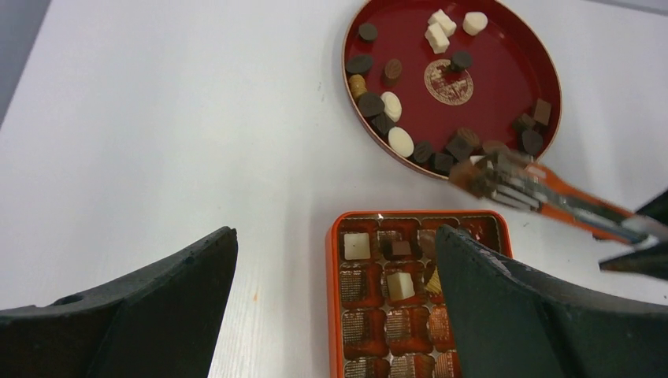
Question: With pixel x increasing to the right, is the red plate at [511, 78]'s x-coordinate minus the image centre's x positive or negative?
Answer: positive

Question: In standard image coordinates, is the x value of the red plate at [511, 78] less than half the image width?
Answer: no

